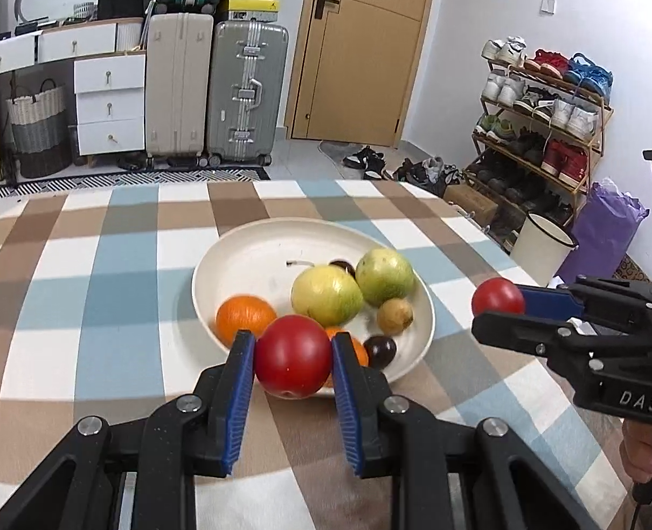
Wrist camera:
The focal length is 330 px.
The distance from the camera to the round cream bowl near (248, 250) comes out to 12.0 inches.
From the camera's viewpoint, the farther of the shiny round red tomato near (293, 356) and point (200, 355) is point (200, 355).
The depth at point (193, 315) is 9.7 inches.
Looking through the camera, point (49, 243) is about 10.2 inches away.
